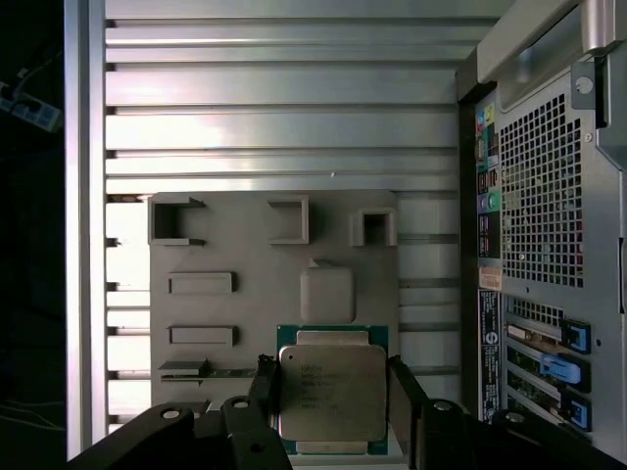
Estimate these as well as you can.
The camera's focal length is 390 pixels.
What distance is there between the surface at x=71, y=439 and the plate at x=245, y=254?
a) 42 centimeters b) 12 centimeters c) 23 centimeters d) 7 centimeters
c
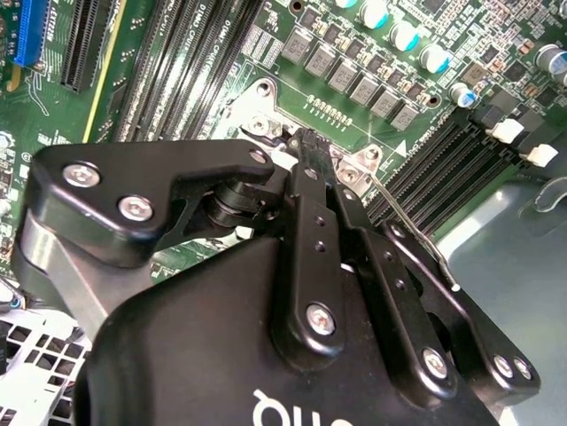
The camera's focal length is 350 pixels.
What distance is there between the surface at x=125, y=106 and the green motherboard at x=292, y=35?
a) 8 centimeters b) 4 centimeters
a
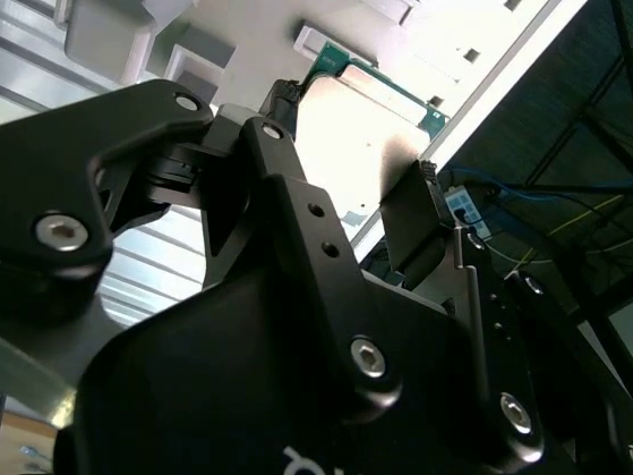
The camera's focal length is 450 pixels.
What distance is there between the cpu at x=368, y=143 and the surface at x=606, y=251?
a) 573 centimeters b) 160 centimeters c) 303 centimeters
b
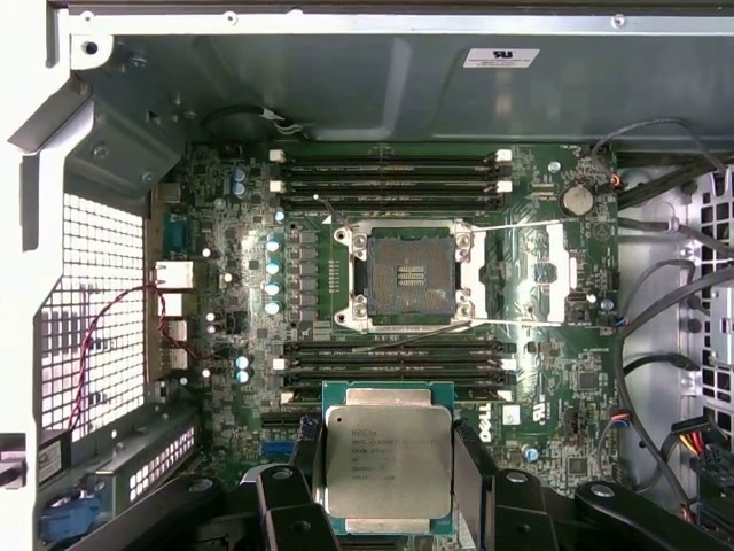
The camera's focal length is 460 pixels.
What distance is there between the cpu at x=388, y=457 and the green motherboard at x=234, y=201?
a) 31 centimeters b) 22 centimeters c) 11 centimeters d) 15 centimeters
b
